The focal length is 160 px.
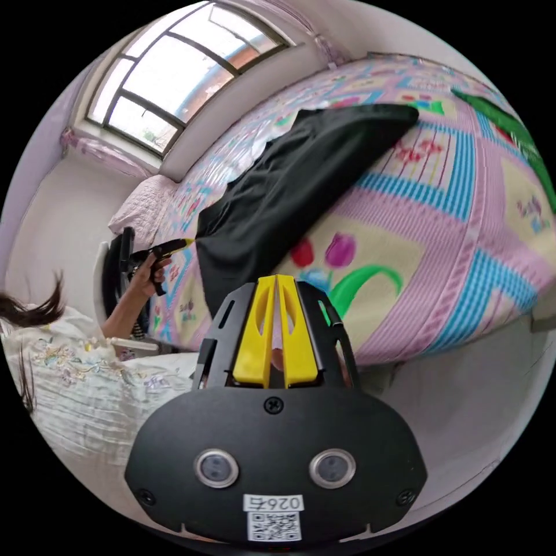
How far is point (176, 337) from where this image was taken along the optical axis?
1.673 ft

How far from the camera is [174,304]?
59.5 centimetres

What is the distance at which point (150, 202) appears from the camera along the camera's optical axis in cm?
165.5

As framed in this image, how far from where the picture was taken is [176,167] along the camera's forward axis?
69.88 inches

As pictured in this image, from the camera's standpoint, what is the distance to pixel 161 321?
65.7cm

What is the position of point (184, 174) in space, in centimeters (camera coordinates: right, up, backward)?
(-141.7, 163.5, -192.2)

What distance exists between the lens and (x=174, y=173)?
1851mm

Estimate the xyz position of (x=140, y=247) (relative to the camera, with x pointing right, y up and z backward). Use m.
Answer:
(-1.764, 0.451, -1.625)

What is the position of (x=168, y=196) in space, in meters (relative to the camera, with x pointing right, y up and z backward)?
(-1.571, 1.243, -1.851)

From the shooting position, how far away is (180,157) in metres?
1.65

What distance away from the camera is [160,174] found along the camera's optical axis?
1.78 metres

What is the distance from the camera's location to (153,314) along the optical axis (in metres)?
0.79
